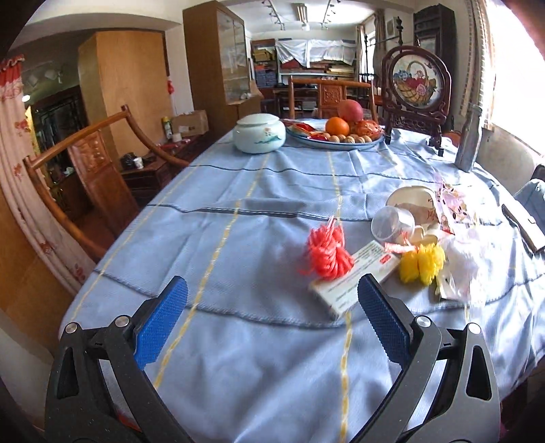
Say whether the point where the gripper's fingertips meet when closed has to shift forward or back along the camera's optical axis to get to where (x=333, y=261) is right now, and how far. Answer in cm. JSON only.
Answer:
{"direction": "forward", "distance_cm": 5.4}

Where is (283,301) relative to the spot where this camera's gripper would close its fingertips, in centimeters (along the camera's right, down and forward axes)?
(1.0, 4.7, 6.6)

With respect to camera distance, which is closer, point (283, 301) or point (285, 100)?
point (283, 301)

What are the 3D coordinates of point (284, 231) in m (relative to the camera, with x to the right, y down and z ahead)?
(0.015, 0.018, 0.278)

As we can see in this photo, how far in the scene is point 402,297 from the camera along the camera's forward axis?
0.180 m

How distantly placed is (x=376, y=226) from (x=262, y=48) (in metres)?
5.634

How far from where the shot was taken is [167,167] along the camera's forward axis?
159.3 cm

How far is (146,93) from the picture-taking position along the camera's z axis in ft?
5.275

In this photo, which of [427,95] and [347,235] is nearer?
[347,235]

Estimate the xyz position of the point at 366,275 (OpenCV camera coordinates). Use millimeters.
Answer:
(49, 30, 100)

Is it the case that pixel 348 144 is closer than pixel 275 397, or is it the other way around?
pixel 275 397

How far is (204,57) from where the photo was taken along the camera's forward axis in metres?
1.737

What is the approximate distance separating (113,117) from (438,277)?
1.057m

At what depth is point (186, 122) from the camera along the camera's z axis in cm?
201.1

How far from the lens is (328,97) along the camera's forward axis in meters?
1.135

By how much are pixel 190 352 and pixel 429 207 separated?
1.047 ft

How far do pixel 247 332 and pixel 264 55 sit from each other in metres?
5.691

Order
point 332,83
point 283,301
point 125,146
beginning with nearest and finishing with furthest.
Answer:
1. point 283,301
2. point 332,83
3. point 125,146

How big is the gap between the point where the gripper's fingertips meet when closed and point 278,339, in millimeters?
78

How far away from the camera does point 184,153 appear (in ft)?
6.033

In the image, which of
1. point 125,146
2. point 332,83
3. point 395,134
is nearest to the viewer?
point 395,134

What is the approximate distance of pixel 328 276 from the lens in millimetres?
188

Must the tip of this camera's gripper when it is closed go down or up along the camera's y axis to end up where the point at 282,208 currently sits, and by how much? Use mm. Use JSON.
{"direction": "up", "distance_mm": 49}

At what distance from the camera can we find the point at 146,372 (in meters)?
0.120

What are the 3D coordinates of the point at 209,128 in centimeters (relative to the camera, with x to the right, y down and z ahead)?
(-76.2, -107.2, 227.6)

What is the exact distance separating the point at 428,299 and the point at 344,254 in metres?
0.116

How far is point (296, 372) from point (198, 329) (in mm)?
99
